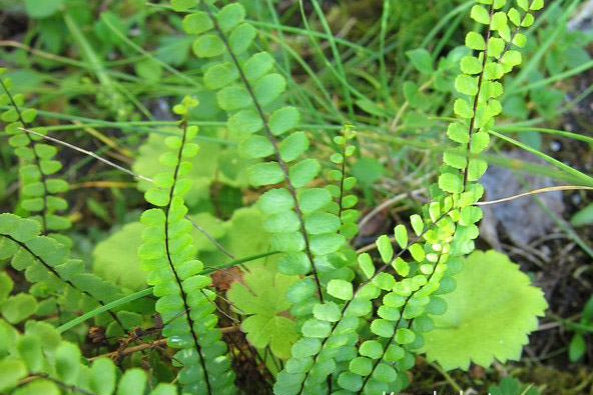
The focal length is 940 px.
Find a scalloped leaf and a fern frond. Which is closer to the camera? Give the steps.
Scalloped leaf: pixel (485, 314), depth ≈ 20.6 cm
Fern frond: pixel (184, 276), depth ≈ 17.3 cm
Depths: 17.3 < 20.6
Closer to the camera: fern frond
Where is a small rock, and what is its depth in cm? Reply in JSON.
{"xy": [521, 208], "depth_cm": 26.2}
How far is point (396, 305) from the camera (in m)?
0.173
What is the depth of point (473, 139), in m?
0.169
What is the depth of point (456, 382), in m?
0.230
